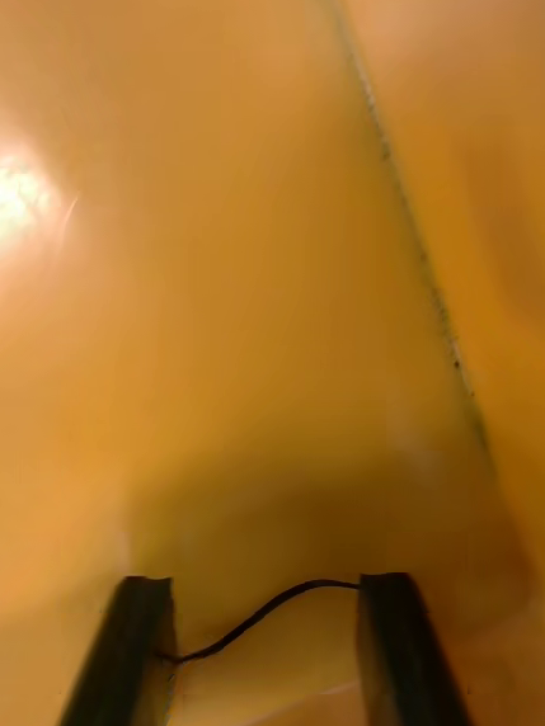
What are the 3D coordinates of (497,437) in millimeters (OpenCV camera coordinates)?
(43, 14, 94)

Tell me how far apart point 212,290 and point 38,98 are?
3.9 centimetres

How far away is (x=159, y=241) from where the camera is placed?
83mm

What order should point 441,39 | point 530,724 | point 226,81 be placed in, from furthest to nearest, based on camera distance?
point 530,724
point 226,81
point 441,39

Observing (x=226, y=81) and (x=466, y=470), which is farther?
(x=466, y=470)

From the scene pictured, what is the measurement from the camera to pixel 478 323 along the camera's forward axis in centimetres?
8.0

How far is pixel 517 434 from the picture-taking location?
3.33 inches

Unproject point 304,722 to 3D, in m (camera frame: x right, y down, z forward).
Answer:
(0.007, 0.085, 0.117)

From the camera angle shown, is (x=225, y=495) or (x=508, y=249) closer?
(x=508, y=249)

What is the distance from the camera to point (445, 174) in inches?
2.70

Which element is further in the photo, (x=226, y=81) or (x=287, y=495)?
(x=287, y=495)

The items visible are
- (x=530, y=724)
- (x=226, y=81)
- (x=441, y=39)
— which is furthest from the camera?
(x=530, y=724)

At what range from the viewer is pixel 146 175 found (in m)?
0.079

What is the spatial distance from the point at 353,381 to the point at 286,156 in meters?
0.041

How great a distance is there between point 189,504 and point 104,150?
0.217ft

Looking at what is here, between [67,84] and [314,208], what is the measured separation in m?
0.042

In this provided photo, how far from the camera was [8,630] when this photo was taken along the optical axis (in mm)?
106

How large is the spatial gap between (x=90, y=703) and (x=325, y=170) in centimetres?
8.9

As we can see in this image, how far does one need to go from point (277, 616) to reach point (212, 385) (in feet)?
0.185

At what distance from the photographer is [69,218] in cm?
8.1

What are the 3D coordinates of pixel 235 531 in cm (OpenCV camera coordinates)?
(-0.8, 3.4, 10.2)

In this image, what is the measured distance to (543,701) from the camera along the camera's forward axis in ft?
0.332

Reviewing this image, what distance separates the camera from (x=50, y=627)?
0.351ft
